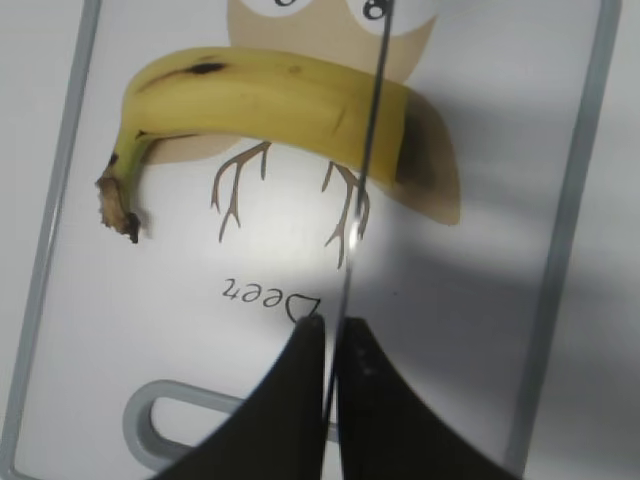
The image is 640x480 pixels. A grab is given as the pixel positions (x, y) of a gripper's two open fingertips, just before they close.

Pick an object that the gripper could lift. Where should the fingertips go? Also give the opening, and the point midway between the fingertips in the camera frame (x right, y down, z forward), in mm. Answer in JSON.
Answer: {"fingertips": [[226, 28], [255, 177]], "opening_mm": 63, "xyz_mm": [-34, -51, 205]}

